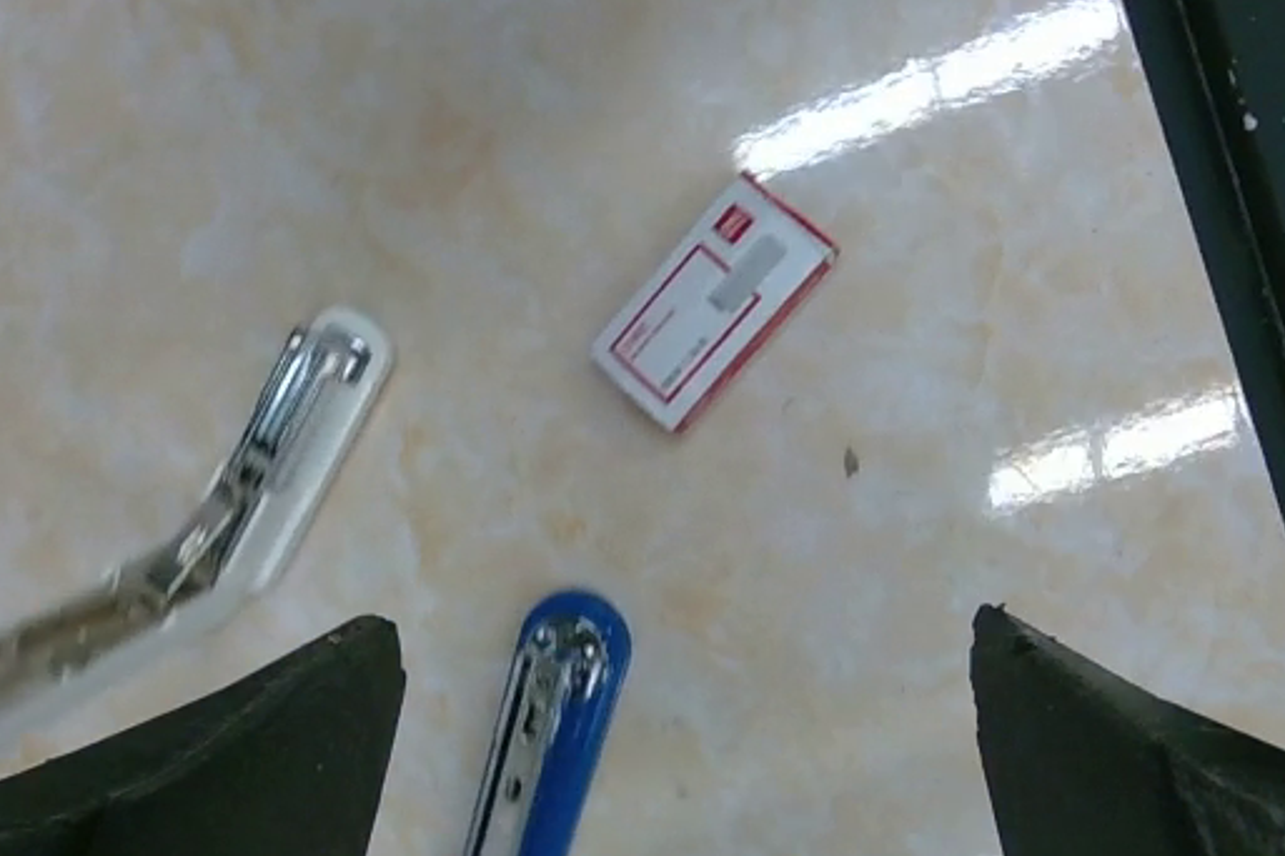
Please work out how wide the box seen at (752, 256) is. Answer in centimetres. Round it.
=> Approximately 4 cm.
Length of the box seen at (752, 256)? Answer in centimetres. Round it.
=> It's about 7 cm long.
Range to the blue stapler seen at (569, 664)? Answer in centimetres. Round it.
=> 30 cm or so.
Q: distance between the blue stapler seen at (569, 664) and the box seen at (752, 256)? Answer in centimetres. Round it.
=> It's about 14 cm.
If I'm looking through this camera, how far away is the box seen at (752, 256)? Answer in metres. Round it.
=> About 0.29 m.
